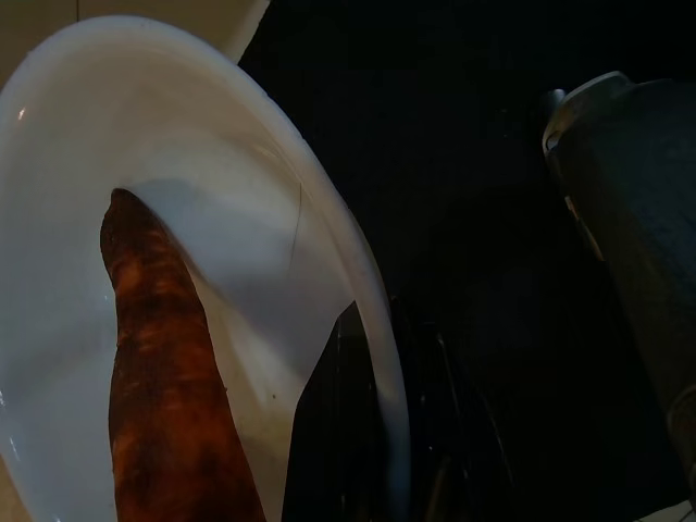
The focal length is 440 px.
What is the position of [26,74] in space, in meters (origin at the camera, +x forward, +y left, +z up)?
(0.106, 0.079, 0.045)

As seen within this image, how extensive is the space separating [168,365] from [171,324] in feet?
0.038

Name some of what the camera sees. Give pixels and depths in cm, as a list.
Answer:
- white bowl (219, 216): 12.9 cm
- brown sweet potato (163, 371): 10.8 cm

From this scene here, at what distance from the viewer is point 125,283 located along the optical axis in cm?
12.7

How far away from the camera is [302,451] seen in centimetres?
6.7

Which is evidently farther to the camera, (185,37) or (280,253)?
(280,253)

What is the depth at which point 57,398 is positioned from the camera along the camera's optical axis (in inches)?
6.26

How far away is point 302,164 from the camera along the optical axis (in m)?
0.068

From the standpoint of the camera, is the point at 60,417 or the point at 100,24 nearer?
the point at 100,24

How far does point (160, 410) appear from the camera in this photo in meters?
0.103

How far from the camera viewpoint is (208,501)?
94mm

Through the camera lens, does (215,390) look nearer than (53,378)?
Yes

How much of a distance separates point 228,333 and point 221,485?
0.049m

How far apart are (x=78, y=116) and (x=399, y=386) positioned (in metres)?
0.113

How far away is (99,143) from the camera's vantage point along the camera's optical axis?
12.9cm

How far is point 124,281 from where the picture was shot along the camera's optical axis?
12.7 cm

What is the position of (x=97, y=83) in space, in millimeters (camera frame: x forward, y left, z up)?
(107, 62, 43)
